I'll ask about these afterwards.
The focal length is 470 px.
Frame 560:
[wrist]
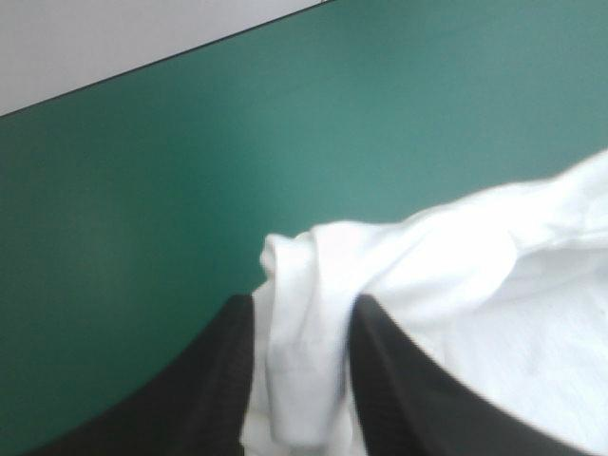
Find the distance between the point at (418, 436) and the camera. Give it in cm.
6.2 centimetres
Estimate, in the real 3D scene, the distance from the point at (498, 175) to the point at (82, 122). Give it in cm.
25.5 centimetres
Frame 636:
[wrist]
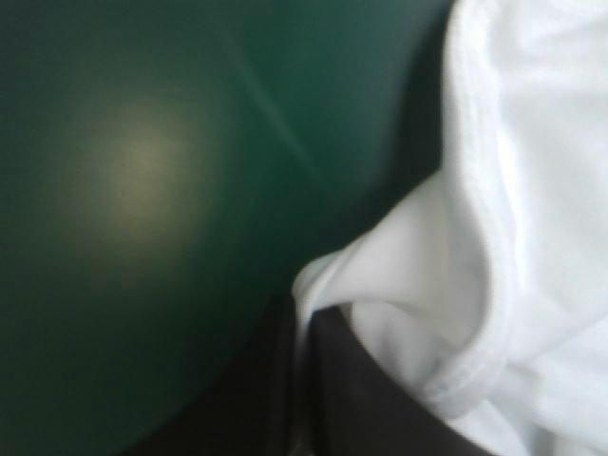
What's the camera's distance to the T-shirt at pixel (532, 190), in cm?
13.5 centimetres
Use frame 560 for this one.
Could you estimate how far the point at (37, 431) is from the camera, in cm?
24.4 centimetres
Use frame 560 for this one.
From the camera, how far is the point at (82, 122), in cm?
30.6 centimetres
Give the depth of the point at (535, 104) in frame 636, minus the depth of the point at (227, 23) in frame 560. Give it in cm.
-18.6 centimetres
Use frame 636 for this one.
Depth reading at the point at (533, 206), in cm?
13.5 centimetres
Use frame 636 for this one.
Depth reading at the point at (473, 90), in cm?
13.1 centimetres
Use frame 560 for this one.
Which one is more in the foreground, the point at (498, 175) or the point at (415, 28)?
the point at (498, 175)
